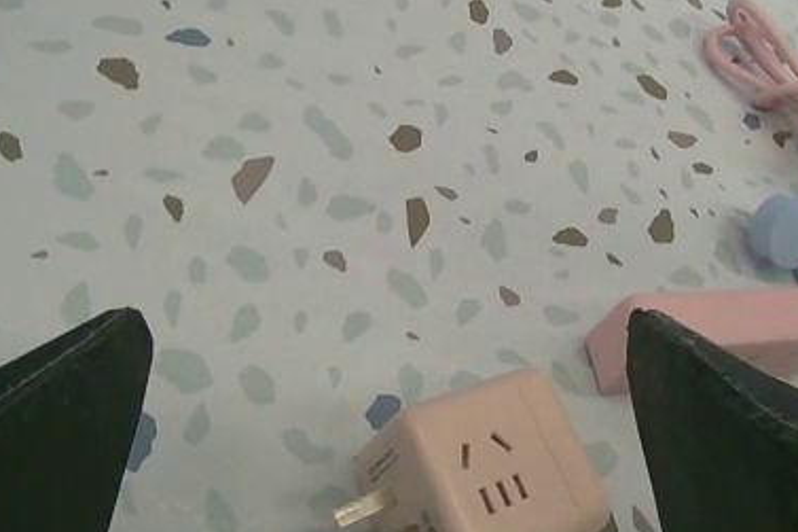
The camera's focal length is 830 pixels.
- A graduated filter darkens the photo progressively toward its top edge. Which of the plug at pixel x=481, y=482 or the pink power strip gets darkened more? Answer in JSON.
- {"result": "the pink power strip"}
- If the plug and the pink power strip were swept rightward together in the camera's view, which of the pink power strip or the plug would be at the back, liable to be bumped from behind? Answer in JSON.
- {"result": "the plug"}
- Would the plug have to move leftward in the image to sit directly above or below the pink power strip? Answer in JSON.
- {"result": "no"}
